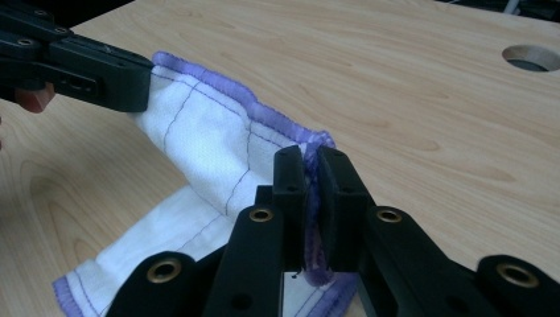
What's the depth of the purple hem at (316, 141) in this frame (cm)? 9.9
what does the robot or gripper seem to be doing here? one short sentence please two grippers are holding up the edge of a cloth, probably to fold or unfold it.
Along the viewing direction, how far away is the spot at pixel (192, 148) (cm)? 11.2
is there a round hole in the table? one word yes
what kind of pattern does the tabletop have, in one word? woodgrain
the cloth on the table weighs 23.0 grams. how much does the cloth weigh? 23.0 grams
